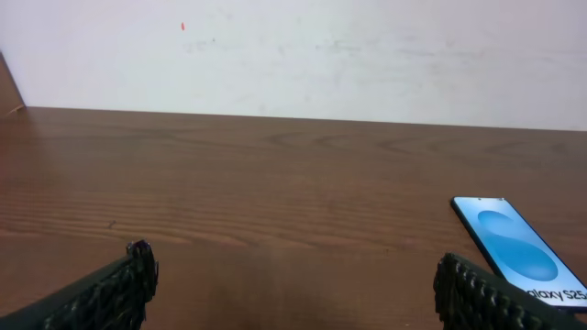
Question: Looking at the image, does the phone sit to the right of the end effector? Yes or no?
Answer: yes

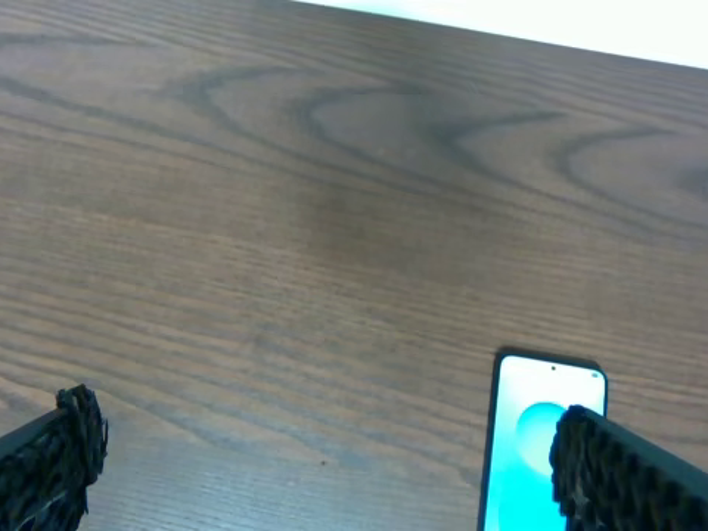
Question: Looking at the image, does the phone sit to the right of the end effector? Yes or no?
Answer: yes

